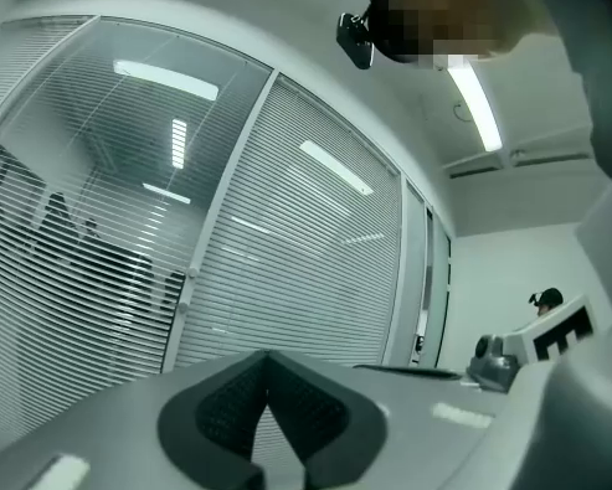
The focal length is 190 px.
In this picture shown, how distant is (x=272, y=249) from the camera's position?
719 millimetres

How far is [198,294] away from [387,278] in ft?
3.709

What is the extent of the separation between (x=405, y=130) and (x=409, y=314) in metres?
2.210

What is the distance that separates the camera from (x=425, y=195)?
2.053 m

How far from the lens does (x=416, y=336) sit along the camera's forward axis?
1.423m

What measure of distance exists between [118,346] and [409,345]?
1.808m

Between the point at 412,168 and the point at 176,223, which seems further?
the point at 412,168

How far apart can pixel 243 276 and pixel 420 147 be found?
9.926 feet

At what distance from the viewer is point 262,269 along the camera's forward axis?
2.218ft

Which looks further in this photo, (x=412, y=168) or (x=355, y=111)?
(x=412, y=168)

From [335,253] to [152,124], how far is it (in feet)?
3.166

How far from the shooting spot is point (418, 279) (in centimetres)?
155.9

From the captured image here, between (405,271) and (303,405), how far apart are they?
1.539 meters

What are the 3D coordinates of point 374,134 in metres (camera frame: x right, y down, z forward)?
(0.611, -0.954, 1.521)

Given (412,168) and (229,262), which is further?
(412,168)

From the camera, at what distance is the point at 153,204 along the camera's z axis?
1.561 feet

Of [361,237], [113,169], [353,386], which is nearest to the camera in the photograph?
[353,386]

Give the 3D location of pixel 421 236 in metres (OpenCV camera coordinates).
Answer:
(1.122, -0.098, 1.743)

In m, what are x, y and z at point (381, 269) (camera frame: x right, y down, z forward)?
(0.484, 0.151, 1.176)

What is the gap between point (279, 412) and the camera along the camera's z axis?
0.082m

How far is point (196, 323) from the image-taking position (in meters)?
0.500

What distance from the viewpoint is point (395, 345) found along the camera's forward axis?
120.6cm

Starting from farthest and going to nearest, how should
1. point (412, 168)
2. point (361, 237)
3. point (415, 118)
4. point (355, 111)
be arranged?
point (415, 118), point (412, 168), point (355, 111), point (361, 237)
